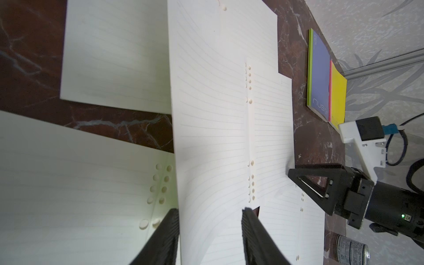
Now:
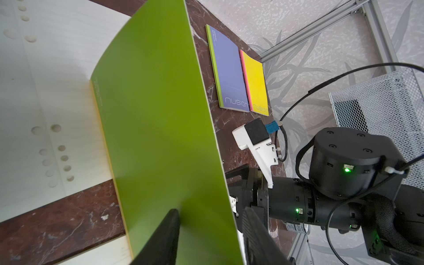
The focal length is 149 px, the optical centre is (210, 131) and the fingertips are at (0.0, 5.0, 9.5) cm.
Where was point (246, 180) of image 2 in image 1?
[345, 170]
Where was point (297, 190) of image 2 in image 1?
[406, 198]
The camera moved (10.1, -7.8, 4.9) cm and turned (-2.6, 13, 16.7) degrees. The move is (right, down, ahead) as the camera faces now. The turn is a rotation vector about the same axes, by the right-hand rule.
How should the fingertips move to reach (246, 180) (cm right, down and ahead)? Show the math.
Match in image 1: (345, 170)
Lens distortion: small
With the camera's turn undone = (345, 170) rotated by (2.6, -13, -16.7) degrees = (296, 128)
Shift in y = 128 - 180 = -52 px
Pixels from centre = 128 - 131 = -3 px
Depth = (focal length · move down - pixels from centre · move ahead) / shift = (149 · (-7.8) - (-3) · 4.9) / (-52) = (-1162.2 - (-14.7)) / (-52) = -1147.5 / (-52) = 22.1 cm
Right of the camera ≈ 5.3 cm
Down from the camera ≈ 6.8 cm
From the fingertips = (right, down, depth) - fingertips = (5.3, 6.8, 22.1) - (0.0, 5.0, 9.5) = (5.3, 1.8, 12.6) cm
Between the fingers? no
